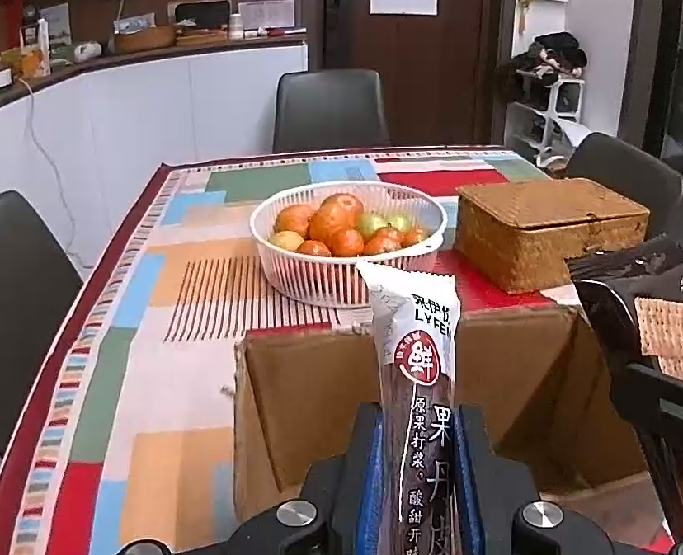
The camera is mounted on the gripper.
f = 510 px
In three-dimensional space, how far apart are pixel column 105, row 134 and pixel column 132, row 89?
0.21 m

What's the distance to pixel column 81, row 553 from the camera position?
0.31 m

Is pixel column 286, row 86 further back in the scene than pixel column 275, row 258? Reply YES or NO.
YES

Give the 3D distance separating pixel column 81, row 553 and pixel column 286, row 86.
1.60 m

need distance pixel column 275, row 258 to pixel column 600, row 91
1.93 m

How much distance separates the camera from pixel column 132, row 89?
1.78 m

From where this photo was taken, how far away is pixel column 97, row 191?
1.86 m

